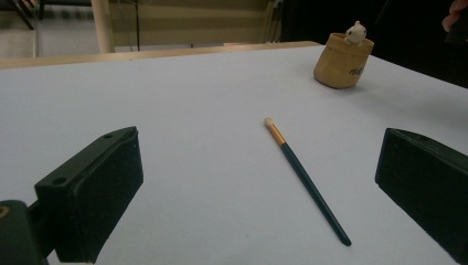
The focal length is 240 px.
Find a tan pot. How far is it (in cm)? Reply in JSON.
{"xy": [340, 65], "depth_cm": 38.7}
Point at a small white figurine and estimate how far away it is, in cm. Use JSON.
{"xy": [357, 32], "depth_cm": 35.3}
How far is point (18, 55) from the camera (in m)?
1.915
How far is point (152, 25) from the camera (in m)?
1.475
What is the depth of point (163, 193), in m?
0.184
